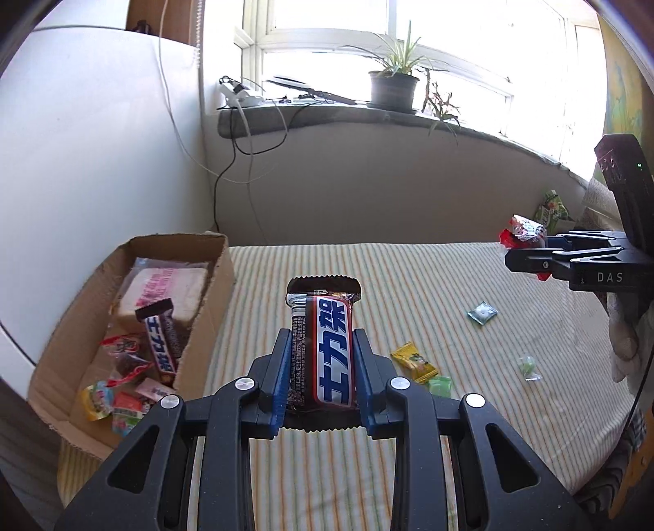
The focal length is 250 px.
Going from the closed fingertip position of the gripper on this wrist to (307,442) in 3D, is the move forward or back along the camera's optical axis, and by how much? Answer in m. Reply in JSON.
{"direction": "forward", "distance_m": 0.031}

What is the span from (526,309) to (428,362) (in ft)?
0.672

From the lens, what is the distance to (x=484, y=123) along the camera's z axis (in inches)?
46.21

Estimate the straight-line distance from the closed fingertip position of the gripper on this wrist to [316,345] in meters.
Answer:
0.024

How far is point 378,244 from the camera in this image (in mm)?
383

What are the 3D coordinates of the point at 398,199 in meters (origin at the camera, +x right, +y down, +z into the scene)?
(0.217, -0.202, 0.669)

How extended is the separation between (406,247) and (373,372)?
0.323 m

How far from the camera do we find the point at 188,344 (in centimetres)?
15.8

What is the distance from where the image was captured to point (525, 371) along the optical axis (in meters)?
0.197

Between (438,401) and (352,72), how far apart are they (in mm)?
1451

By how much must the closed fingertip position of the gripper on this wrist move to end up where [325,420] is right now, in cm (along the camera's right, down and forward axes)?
(0.2, 2.8, -3.7)

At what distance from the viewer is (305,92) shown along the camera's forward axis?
0.855 m

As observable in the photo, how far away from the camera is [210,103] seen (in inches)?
20.47

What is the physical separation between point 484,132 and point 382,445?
0.830 metres

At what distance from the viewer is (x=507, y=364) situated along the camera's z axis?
21.0cm

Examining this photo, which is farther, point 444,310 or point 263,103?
point 263,103

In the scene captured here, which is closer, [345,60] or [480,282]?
[480,282]

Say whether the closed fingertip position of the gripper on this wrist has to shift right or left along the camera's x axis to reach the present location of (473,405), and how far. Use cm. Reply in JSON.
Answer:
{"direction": "right", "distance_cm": 4.8}

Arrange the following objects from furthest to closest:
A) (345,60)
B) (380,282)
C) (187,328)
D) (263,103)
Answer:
(345,60) > (263,103) > (380,282) > (187,328)

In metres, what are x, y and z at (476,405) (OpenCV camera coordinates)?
(0.049, 0.043, 0.060)

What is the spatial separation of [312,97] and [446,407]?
1059 millimetres

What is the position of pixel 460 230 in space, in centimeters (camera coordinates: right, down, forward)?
(46.6, -13.7, 74.3)

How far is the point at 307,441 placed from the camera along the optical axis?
162mm

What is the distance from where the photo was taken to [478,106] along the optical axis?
110.4 centimetres

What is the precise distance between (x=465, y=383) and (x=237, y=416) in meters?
0.225

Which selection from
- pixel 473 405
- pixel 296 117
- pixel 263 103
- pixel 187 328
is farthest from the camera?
pixel 263 103

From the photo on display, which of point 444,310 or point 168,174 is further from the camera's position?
point 168,174
